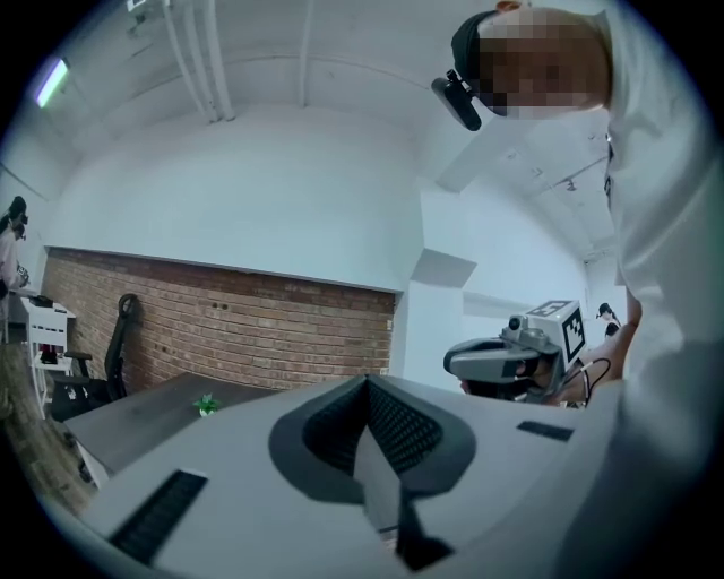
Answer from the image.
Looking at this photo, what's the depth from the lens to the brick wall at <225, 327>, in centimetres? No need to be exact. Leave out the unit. 85
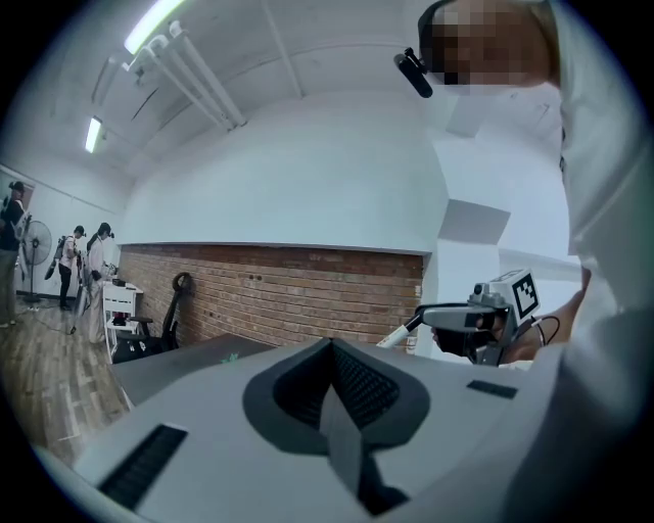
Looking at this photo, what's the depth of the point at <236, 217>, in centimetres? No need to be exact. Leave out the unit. 98
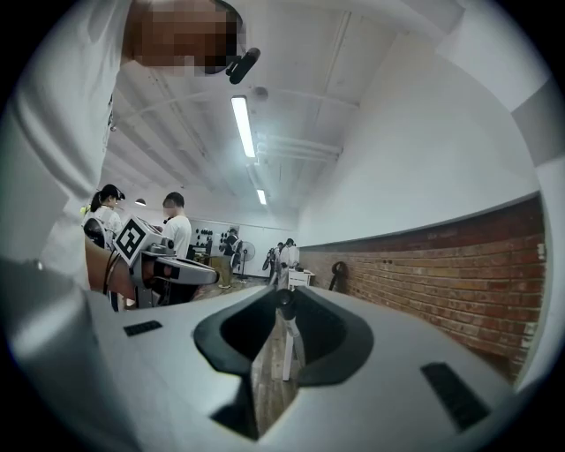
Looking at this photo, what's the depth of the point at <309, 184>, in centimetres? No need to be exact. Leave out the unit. 356
